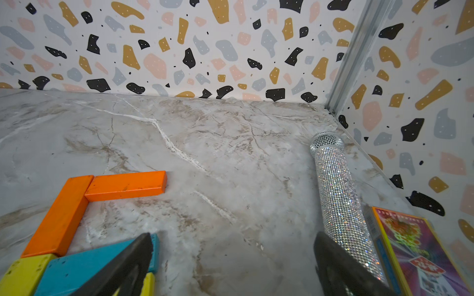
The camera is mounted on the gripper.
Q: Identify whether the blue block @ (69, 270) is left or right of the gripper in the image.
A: left
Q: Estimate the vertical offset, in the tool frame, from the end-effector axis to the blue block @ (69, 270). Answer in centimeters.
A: down by 6.5 centimeters
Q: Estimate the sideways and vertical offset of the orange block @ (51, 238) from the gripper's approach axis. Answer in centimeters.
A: left by 17.6 centimeters, down by 5.8 centimeters
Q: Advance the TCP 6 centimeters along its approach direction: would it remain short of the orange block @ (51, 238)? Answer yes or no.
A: no
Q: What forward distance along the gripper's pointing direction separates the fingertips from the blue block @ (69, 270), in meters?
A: roughly 0.020 meters
